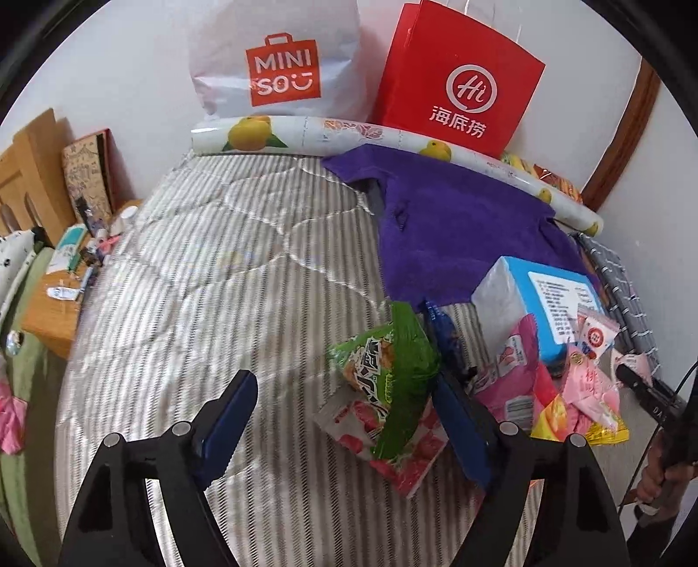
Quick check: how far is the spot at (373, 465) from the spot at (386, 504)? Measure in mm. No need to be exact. 35
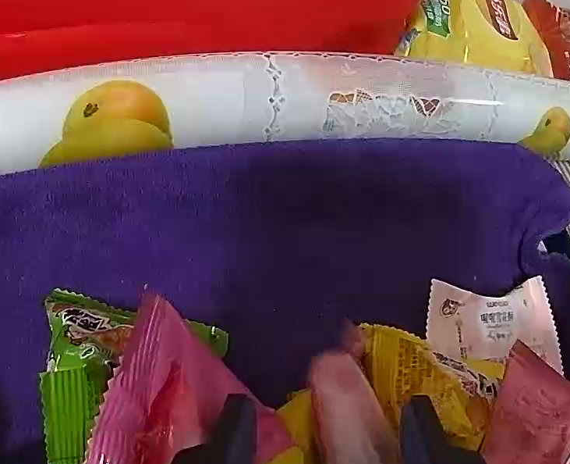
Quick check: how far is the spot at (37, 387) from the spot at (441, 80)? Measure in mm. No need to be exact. 224
